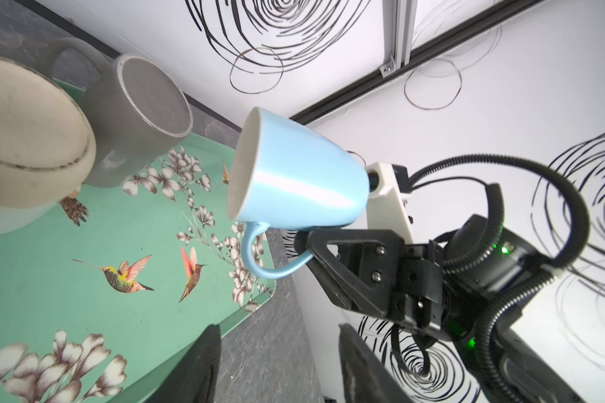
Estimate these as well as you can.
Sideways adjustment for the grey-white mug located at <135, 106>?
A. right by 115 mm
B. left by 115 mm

B

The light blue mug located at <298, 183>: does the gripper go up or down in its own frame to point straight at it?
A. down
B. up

B

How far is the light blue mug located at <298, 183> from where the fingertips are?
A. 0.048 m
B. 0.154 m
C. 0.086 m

C

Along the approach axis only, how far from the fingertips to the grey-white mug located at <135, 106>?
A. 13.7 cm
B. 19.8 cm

A

